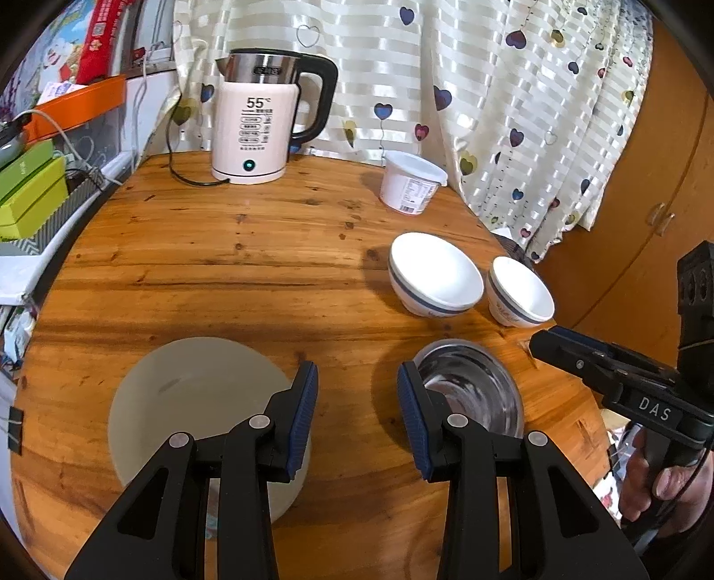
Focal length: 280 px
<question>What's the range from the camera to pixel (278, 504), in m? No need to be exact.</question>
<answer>~0.14 metres</answer>
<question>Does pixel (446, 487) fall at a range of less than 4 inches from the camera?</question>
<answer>no</answer>
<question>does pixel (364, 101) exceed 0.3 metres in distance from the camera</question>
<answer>yes</answer>
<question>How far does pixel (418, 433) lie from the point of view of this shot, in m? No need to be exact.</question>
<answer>~0.08 metres</answer>
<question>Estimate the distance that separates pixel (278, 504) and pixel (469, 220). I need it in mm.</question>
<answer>~598 millimetres</answer>
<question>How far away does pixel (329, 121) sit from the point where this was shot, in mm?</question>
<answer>~513 millimetres</answer>
